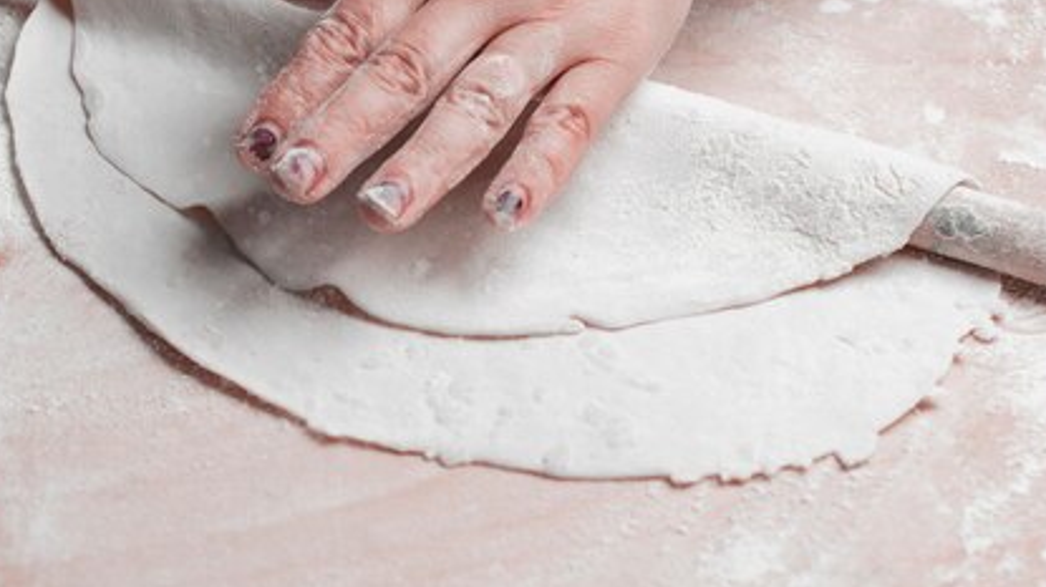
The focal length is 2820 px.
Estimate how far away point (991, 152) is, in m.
0.990
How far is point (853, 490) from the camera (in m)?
0.866
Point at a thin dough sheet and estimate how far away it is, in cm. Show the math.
Location: (459, 273)
Opposite edges: (74, 69), (890, 250)
Size in pixels = √((890 − 74)² + (250 − 69)²) = 836 px
Physical size ≈ 28.0 cm
Distance = focal length × physical size / size in pixels = 2820 × 28.0 / 836 = 94.4 cm
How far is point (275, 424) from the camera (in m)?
0.898
